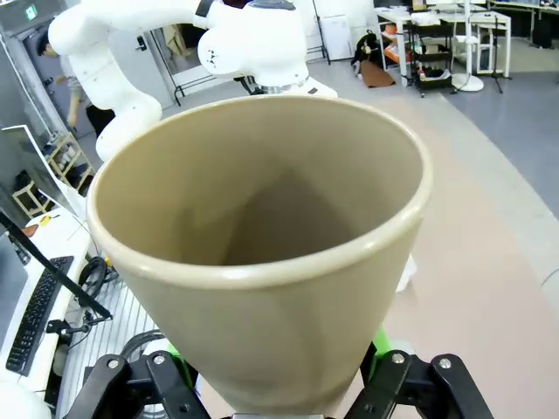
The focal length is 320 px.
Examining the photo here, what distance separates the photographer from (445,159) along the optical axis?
2.211 feet

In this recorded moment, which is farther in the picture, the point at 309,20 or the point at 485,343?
the point at 309,20

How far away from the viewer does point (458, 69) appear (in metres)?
2.694

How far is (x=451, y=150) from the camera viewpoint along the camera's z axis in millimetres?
690

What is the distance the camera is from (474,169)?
5.873 feet

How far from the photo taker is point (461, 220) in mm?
547

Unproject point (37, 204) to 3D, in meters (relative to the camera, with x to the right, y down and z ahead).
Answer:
(-2.154, -0.135, 2.228)

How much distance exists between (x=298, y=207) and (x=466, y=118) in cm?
267.9

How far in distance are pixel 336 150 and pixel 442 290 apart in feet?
1.480

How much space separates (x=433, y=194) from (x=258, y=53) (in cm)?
44.2

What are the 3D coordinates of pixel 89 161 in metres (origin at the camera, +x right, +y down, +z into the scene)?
(-2.441, -0.752, 3.509)

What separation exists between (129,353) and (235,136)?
74.0 cm

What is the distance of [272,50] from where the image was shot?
1.354 feet

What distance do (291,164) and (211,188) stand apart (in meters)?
0.032

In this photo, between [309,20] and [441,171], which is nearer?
[441,171]

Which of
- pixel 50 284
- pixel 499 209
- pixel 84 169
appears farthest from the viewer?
pixel 84 169

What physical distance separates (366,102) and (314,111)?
278.3cm

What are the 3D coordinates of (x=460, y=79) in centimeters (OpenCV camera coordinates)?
(174.4, -135.7, 252.4)

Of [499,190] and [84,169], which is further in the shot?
[84,169]

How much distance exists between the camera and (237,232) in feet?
0.450

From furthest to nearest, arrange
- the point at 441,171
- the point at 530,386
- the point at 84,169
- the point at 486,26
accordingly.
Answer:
the point at 84,169, the point at 486,26, the point at 441,171, the point at 530,386

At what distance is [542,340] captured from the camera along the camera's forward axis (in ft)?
1.126

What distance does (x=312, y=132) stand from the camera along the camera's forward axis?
0.113 meters
